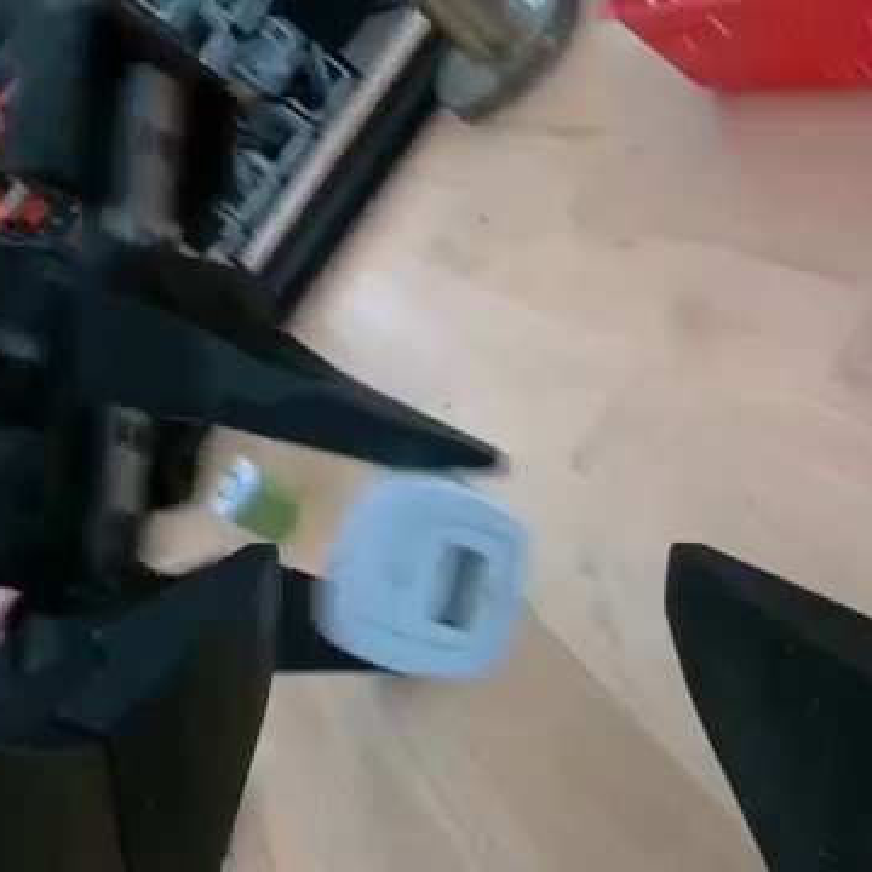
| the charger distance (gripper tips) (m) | 0.01 |
